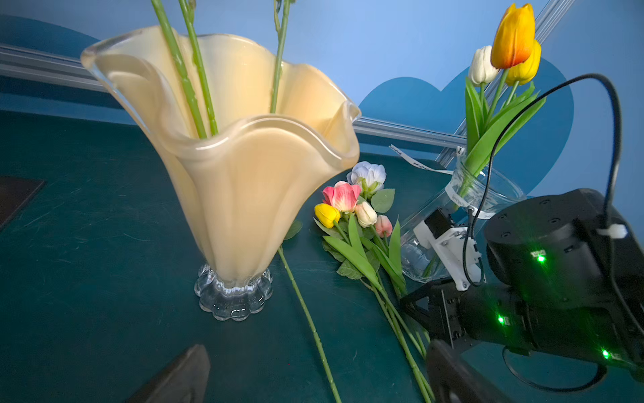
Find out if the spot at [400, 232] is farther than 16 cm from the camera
yes
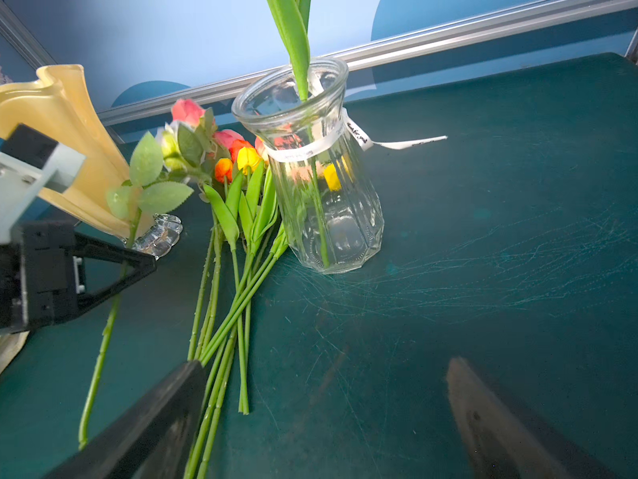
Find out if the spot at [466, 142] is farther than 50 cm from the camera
no
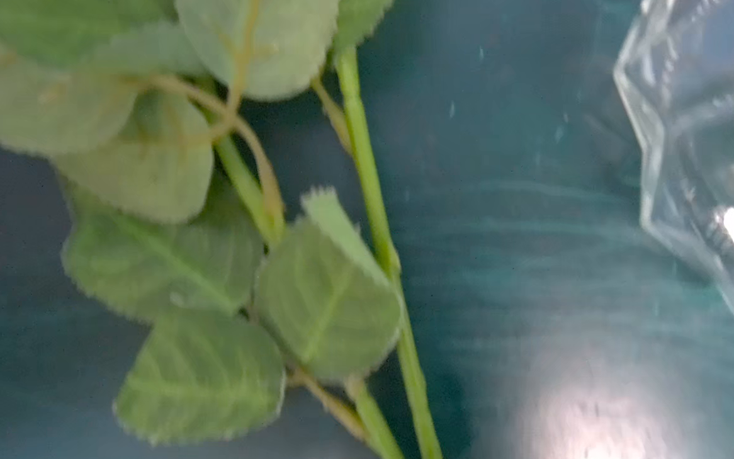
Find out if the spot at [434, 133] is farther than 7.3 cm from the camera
yes
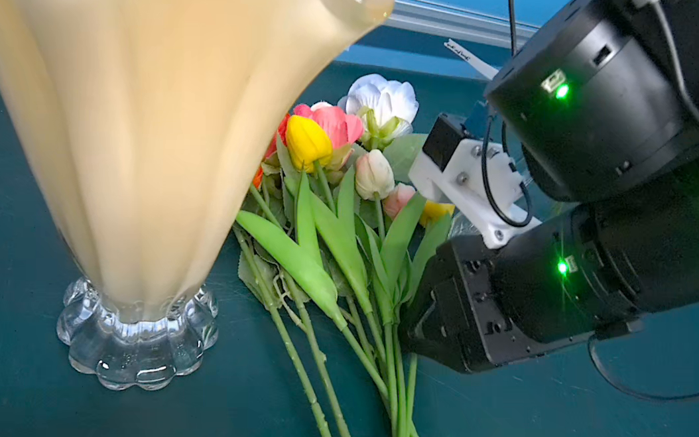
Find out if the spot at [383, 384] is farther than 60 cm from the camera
no
